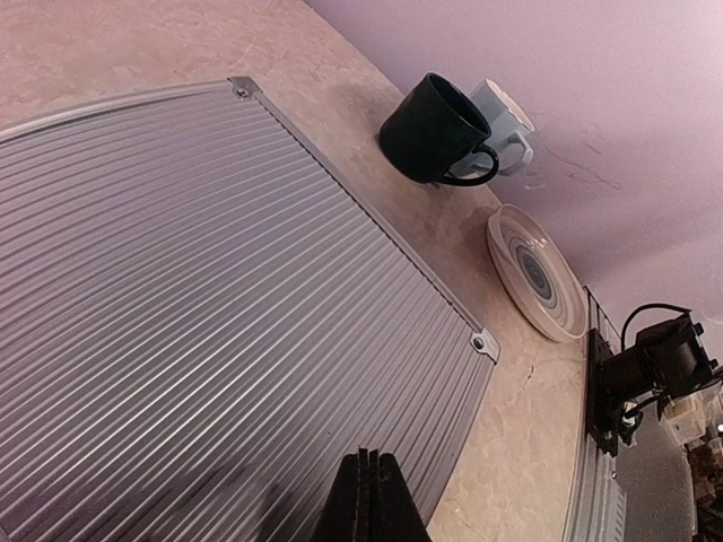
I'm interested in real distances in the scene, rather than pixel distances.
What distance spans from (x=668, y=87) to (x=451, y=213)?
0.399m

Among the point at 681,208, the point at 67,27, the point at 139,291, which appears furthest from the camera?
the point at 681,208

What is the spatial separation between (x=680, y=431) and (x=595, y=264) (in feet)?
1.410

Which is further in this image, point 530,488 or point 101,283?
point 530,488

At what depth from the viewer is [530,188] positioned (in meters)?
0.584

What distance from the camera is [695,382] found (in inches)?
12.57

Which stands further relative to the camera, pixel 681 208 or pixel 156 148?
pixel 681 208

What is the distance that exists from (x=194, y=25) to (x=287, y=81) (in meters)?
0.113

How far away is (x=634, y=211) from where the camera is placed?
0.520m

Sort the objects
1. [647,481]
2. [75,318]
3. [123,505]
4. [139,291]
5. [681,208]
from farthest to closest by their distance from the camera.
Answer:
[681,208] → [647,481] → [139,291] → [75,318] → [123,505]

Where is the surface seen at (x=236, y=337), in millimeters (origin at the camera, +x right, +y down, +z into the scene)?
(-59, 31, 180)

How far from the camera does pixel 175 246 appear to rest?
188mm

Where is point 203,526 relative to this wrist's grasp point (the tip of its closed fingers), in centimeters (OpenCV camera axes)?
(-6.1, 4.5, 2.7)

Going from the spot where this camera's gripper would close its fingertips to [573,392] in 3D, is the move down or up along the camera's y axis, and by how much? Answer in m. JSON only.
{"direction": "down", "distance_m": 0.082}

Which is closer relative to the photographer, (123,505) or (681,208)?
(123,505)

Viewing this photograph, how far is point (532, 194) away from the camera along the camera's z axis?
0.588 metres

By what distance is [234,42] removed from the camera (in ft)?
1.109

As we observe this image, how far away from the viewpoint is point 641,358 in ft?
1.256

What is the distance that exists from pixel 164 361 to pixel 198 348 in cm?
1.8

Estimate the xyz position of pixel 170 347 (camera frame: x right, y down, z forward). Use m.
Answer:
(-0.084, 0.033, 0.158)

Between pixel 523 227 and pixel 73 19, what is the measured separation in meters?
0.542

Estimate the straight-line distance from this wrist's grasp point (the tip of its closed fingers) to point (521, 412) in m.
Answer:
0.258

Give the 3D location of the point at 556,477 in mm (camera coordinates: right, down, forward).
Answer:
(169, 180, 289)

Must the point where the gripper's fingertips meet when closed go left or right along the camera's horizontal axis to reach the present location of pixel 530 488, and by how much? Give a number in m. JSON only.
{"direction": "right", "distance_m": 0.129}

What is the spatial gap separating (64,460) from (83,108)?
7.89 inches

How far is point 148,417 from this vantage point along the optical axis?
13.5cm

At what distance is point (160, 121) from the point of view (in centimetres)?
22.7
